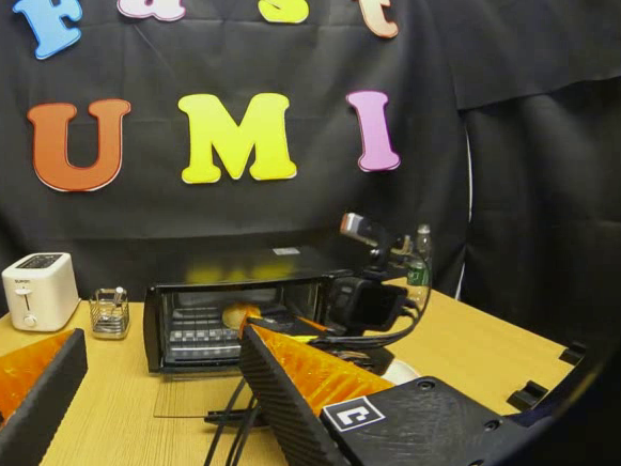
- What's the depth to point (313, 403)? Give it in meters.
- About 0.098 m.
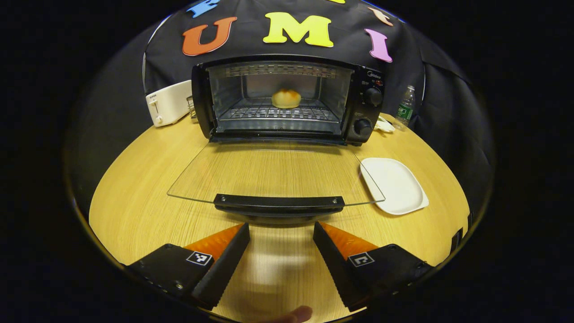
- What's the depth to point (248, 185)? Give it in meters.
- About 0.191 m.
